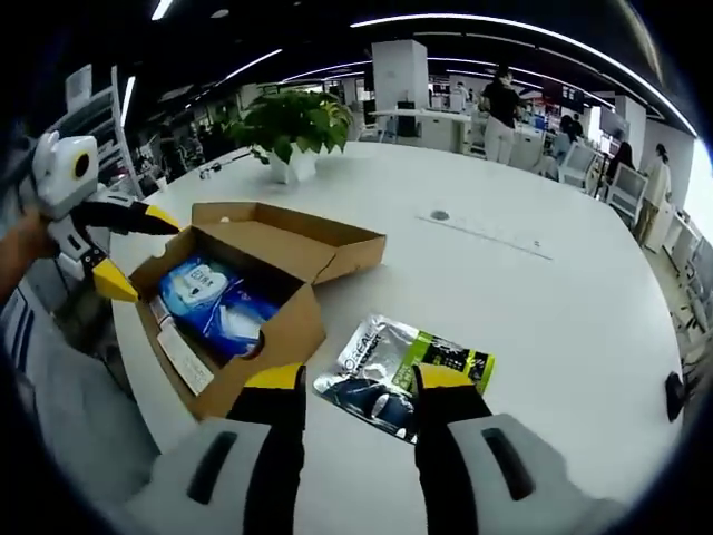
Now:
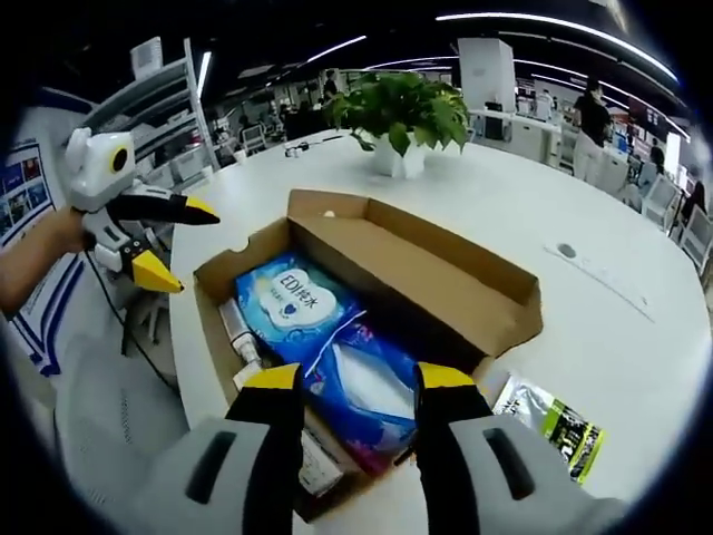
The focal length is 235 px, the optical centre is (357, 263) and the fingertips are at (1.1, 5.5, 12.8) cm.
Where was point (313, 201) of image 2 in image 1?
[211, 210]
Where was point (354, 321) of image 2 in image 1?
[235, 288]
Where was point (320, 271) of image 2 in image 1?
[217, 262]
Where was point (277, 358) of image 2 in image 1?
[188, 325]
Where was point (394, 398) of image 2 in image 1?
[253, 327]
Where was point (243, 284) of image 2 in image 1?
[165, 283]
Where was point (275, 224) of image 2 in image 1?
[183, 232]
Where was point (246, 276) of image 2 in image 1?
[167, 277]
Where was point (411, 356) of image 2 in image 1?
[272, 303]
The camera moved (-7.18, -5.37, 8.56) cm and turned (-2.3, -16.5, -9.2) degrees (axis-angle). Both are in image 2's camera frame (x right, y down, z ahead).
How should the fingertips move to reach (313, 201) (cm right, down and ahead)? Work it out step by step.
Same point in image 1: (211, 210)
Lens distortion: too large to triangulate
Estimated depth ≈ 33.2 cm
Right of the camera ≈ -6.4 cm
Down from the camera ≈ -9.1 cm
From the fingertips = (right, down, depth) − fingertips = (-6.4, -9.1, 33.2) − (1.1, 5.5, 12.8) = (-7.5, -14.6, 20.4) cm
Between the fingers? no
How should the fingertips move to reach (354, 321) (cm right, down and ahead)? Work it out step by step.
Same point in image 1: (235, 288)
Lens distortion: small
Corrected for the turn = (235, 288) rotated by (2.3, 16.5, 9.2) degrees = (310, 264)
Shift in y = 264 − 321 = -57 px
Pixels from centre = 264 − 263 = 1 px
Depth = (focal length × move down − pixels from centre × move ahead) ÷ shift = (235 × (-5.37) − 1 × 8.56) ÷ (-57) = (-1261.95 − 8.56) ÷ (-57) = -1270.51 ÷ (-57) = 22.3 cm
Right of the camera = (x − centre x) × depth ÷ focal length = (354 − 357) × 22.3 ÷ 235 = -0.3 cm
Down from the camera = (y − centre y) × depth ÷ focal length = (321 − 263) × 22.3 ÷ 235 = 5.5 cm
From the fingertips = (right, down, depth) − fingertips = (-0.3, 5.5, 22.3) − (1.1, 5.5, 12.8) = (-1.4, 0.0, 9.5) cm
Between the fingers? no
